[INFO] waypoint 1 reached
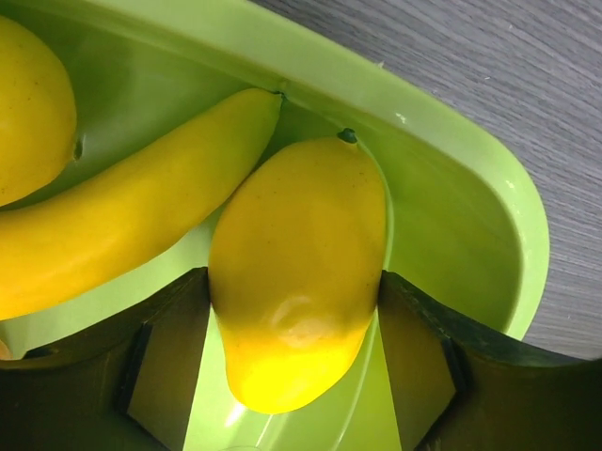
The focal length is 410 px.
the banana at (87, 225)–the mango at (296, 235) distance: 6.4 centimetres.
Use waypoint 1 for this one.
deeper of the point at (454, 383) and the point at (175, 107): The point at (175, 107).
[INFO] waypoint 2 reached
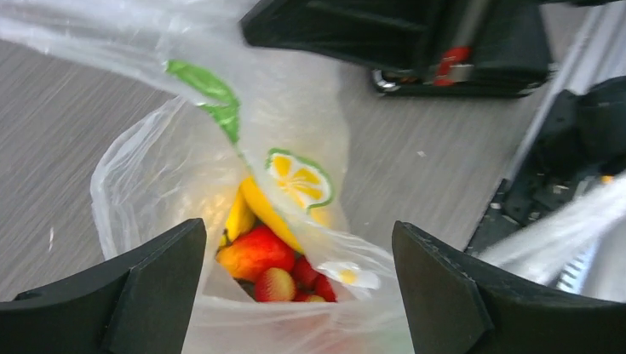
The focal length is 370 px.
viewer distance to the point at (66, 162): 40.0 centimetres.
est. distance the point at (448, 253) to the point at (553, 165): 40.5 centimetres.
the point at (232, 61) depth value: 16.7 centimetres.
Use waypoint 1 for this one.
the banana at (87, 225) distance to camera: 12.2 centimetres.
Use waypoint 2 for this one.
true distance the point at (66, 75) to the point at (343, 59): 41.2 centimetres.
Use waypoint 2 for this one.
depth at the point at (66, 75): 43.1 centimetres.
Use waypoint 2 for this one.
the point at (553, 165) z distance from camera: 43.0 centimetres.
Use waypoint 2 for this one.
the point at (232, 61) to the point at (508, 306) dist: 14.5 centimetres.
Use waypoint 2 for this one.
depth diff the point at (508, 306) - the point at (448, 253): -3.8 centimetres.
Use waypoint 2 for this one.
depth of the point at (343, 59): 16.7 centimetres.
